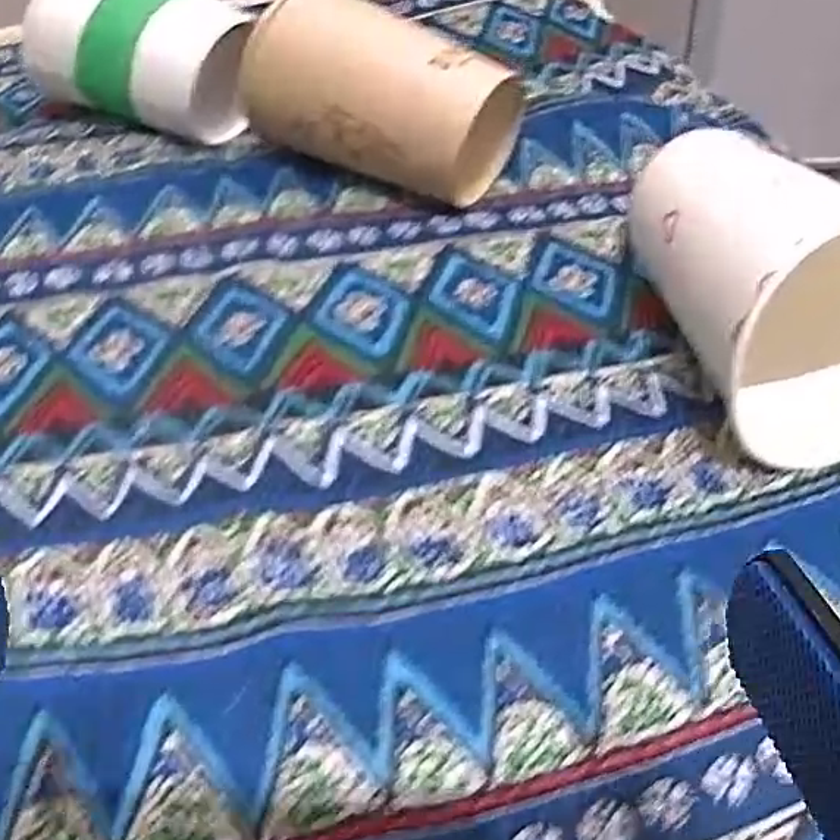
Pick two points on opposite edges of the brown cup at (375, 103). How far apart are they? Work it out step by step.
True span ≈ 5.7 cm
Opposite edges: (346, 166), (415, 23)
Span in the image = √((415 − 346)² + (166 − 23)²) = 159 px
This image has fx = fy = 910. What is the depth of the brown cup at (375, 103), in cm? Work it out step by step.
Distance from the camera = focal length × true span / span in the image = 910 × 5.7 / 159 = 32.6 cm
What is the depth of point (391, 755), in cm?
16.0
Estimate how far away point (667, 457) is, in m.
0.223
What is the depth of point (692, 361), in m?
0.254
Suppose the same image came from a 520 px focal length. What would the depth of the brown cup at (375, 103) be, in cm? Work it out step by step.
Distance from the camera = focal length × true span / span in the image = 520 × 5.7 / 159 = 18.6 cm
